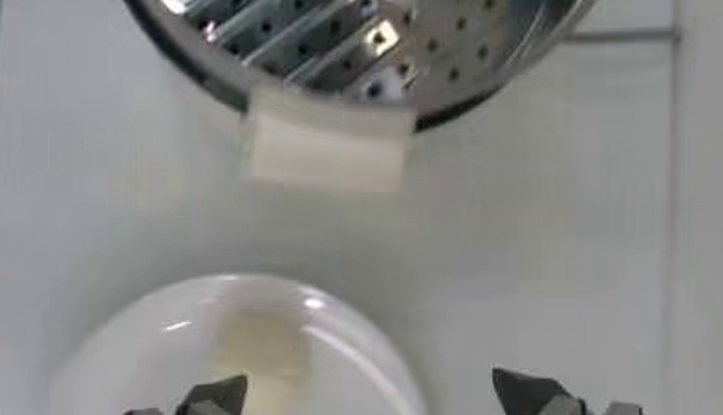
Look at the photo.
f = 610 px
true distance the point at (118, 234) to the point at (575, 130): 408 mm.
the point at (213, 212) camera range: 491 mm.
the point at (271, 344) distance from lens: 476 mm.
